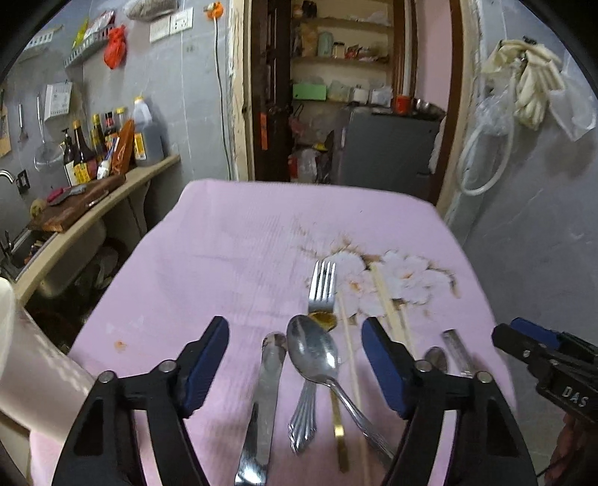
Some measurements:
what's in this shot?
Black gripper fingers over a pink-covered table with cutlery and thin sticks on it, with a kitchen counter and an open doorway behind.
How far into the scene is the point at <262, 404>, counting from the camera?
~146 millimetres
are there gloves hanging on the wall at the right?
Yes, pale ones.
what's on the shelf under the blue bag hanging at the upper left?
The bag hanging at the upper left is red-orange, not blue, and I can't make out a shelf directly under it.
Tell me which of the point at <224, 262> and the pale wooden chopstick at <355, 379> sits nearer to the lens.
the pale wooden chopstick
